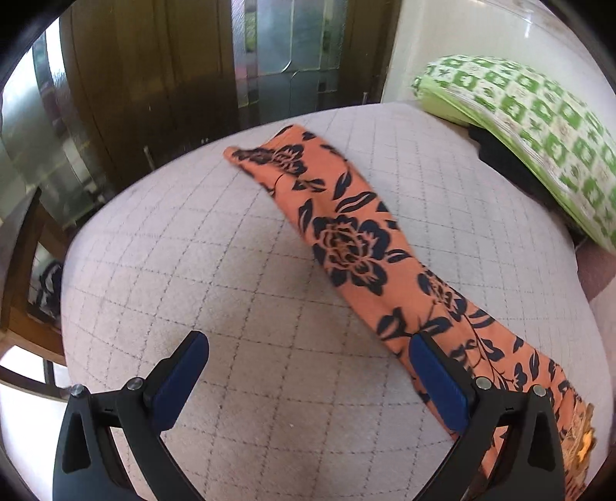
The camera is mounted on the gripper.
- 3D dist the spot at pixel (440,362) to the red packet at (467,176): Not in this picture.
- depth reading for the orange garment at (347,239): 0.195 m.
- the spot at pixel (405,277) → the spot at pixel (223,331) length: 0.137 m.
